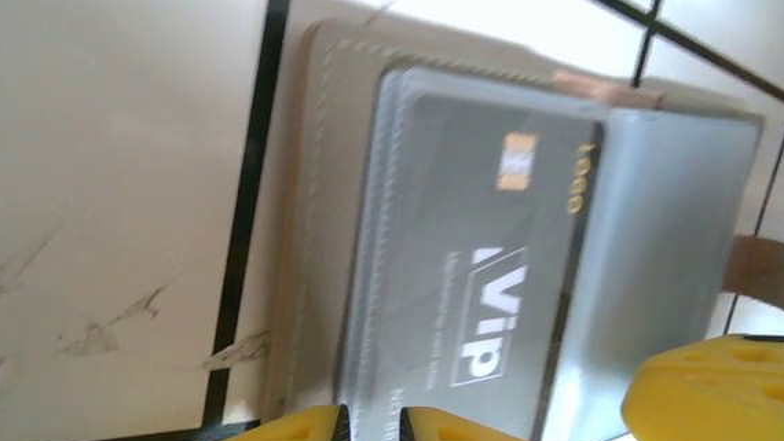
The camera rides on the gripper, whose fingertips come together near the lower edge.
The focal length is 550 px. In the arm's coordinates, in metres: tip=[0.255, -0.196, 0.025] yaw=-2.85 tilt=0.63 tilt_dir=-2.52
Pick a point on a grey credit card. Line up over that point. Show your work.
Grey credit card: pixel (480, 271)
Going straight down, the gripper lands at: (341, 399)
Offset right in the image ≈ 0.032 m
Offset up in the image ≈ 0.021 m
Image right, in the arm's axes = (cos(yaw), sin(yaw)) = (cos(-2.85), sin(-2.85)) = (-0.958, -0.287)
Image up, in the arm's axes = (-sin(yaw), cos(yaw)) = (0.287, -0.958)
Move = offset right * image right + offset up * image up = 0.032 * (-0.958, -0.287) + 0.021 * (0.287, -0.958) = (-0.025, -0.029) m
New position = tip + move = (0.255, -0.196) + (-0.025, -0.029) = (0.230, -0.225) m
Length of the move = sqrt((-0.025)^2 + (-0.029)^2) = 0.038 m
Lined up before the move (within 0.02 m)? 0.038 >= 0.02, so no
